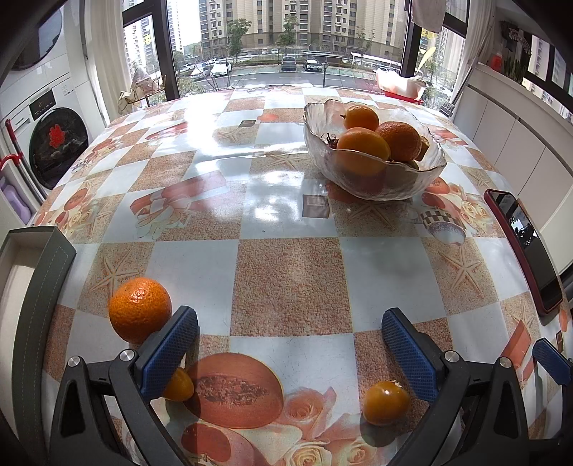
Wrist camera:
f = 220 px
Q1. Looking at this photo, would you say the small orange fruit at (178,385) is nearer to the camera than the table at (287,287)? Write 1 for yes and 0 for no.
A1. 1

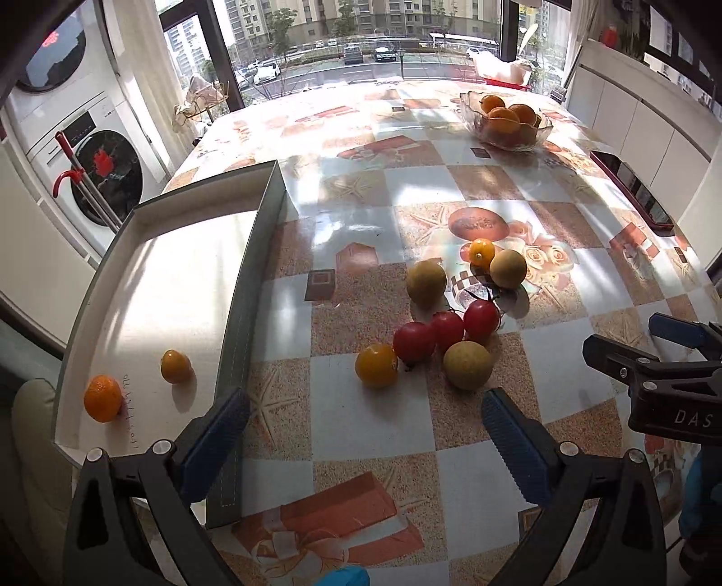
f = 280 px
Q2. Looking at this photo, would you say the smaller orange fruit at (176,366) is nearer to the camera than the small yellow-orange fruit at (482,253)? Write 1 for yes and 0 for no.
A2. 1

